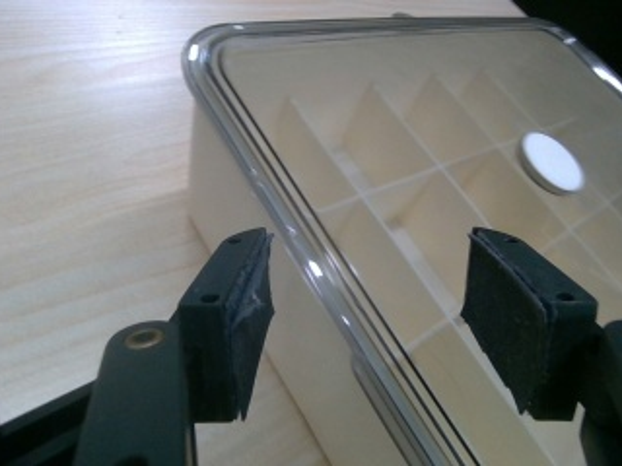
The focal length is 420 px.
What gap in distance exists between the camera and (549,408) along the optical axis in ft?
0.240

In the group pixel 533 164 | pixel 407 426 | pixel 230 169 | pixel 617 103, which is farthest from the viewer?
pixel 617 103

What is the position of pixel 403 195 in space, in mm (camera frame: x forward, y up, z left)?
(216, 19, -48)

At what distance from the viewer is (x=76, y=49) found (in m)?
0.242

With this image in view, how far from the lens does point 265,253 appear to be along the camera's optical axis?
97mm

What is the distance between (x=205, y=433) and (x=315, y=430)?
4.3 centimetres

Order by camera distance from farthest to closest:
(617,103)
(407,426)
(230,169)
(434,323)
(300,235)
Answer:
(617,103) → (434,323) → (230,169) → (300,235) → (407,426)

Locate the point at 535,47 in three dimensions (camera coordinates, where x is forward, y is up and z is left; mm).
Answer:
(299, 135, -164)

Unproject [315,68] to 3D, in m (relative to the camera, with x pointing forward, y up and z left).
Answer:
(0.202, 0.079, -0.003)

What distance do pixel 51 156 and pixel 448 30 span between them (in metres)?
0.222

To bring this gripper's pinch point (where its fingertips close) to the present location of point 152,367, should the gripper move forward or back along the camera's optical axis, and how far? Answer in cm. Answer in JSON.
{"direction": "back", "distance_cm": 5.2}

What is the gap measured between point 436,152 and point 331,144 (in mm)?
74

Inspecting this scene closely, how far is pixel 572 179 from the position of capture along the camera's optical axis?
196 mm

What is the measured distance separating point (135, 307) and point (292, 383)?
0.073m

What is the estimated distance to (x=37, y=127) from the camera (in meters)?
0.208

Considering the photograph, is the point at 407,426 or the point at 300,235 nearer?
the point at 407,426

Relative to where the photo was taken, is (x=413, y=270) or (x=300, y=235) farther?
(x=413, y=270)

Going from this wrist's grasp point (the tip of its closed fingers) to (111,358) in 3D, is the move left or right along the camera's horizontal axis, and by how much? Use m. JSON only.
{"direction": "left", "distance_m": 0.044}

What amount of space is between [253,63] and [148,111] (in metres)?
0.088

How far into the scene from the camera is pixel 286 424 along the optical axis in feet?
0.570

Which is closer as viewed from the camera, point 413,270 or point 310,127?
point 413,270

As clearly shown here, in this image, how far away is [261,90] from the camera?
0.628 feet

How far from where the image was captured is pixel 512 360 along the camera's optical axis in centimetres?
8.0

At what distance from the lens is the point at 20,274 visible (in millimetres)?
171

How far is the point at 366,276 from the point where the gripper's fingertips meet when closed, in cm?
8.9

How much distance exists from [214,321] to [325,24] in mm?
171

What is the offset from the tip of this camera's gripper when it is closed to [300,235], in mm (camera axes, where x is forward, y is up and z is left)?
(13, 7, 17)
